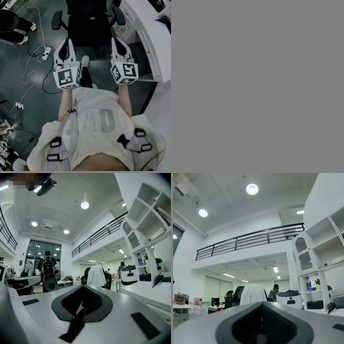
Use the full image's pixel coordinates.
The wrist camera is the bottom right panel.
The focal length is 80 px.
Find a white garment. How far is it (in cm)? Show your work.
Position in the image: (253, 294)
Edges: (241, 295), (265, 291)
Size in pixels = sqrt((265 - 241)^2 + (295 - 291)^2) = 24 px
True size ≈ 24.3 cm
Depth = focal length * true size / size in pixels = 80 * 24.3 / 24 = 81.0 cm
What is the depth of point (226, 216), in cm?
417.1
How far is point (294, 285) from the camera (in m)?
2.255
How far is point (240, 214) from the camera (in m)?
4.029
